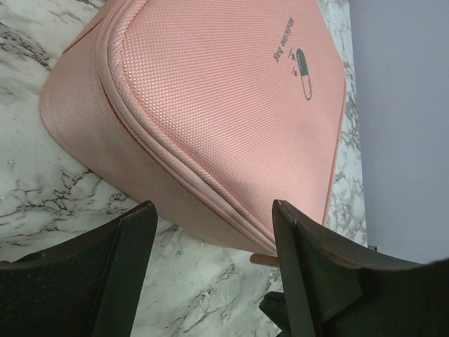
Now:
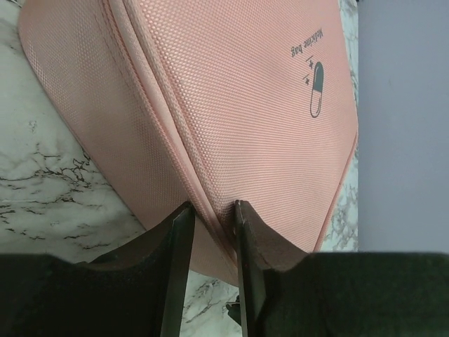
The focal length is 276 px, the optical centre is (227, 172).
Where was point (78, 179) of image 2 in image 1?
[61, 208]
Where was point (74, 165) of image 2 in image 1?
[55, 195]
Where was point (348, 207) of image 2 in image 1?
[353, 200]
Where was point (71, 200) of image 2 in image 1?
[56, 229]
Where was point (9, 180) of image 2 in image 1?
out of view
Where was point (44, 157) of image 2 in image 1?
[25, 192]
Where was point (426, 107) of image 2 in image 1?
[426, 92]
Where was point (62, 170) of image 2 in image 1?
[43, 202]
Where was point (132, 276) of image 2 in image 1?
on the gripper
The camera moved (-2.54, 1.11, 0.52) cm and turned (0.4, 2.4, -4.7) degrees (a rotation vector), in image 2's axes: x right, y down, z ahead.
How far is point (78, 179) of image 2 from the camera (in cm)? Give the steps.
Same point in image 1: (61, 208)
Lens distortion: small
Without the rotation = (61, 208) rotated by (-0.4, -2.4, 4.7) degrees = (42, 196)
Parallax in x = 42 - 78 = -36 px
Pixels from centre = 42 - 227 = -185 px
Depth = (focal length * move right - pixels from centre * move ahead) / parallax = (276 * (-2.54) - (-185) * 0.52) / (-36) = (-701.04 - (-96.2)) / (-36) = -604.84 / (-36) = 16.8 cm
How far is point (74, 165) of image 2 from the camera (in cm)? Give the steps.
Same point in image 1: (55, 195)
Lens distortion: small
Without the rotation = (55, 195) rotated by (-0.4, -2.4, 4.7) degrees = (37, 183)
Parallax in x = 37 - 74 = -37 px
Pixels from centre = 37 - 227 = -190 px
Depth = (focal length * move right - pixels from centre * move ahead) / parallax = (276 * (-2.54) - (-190) * 0.52) / (-37) = (-701.04 - (-98.8)) / (-37) = -602.24 / (-37) = 16.3 cm
